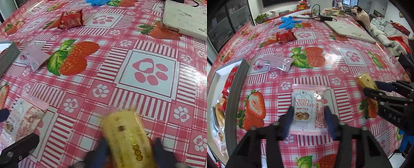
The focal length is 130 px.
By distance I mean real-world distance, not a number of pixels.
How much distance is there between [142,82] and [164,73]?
34 millimetres

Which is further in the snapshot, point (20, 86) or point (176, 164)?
point (20, 86)

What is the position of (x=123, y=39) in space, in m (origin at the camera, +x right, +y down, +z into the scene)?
(0.029, -0.074, 0.206)

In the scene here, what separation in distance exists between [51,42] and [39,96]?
0.430 feet

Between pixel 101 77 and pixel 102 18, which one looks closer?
pixel 101 77

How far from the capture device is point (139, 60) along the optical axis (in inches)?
6.79

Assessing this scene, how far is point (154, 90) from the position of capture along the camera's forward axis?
0.142 metres

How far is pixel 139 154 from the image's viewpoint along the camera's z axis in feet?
0.302

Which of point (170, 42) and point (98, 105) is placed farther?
point (170, 42)

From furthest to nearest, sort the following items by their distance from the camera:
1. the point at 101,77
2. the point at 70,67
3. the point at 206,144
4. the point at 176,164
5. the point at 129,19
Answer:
the point at 129,19 > the point at 70,67 > the point at 101,77 > the point at 206,144 > the point at 176,164

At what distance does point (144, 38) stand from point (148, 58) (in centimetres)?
5.2

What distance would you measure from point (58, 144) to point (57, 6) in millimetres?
477

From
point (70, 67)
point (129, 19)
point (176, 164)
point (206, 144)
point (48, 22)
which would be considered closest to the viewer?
point (176, 164)

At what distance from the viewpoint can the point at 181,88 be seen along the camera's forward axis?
5.42 inches

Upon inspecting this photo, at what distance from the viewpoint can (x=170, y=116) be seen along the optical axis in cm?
12.2

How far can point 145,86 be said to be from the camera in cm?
14.8

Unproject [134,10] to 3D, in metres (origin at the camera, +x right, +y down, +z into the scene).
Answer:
(0.064, -0.181, 0.275)

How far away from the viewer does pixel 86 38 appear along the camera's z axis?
0.226 meters

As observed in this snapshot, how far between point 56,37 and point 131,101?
0.211 metres

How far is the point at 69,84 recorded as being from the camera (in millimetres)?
170

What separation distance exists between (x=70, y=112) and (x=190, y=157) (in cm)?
14.1

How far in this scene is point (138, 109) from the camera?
0.134m

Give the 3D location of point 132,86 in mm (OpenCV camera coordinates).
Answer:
(34, 2, 151)
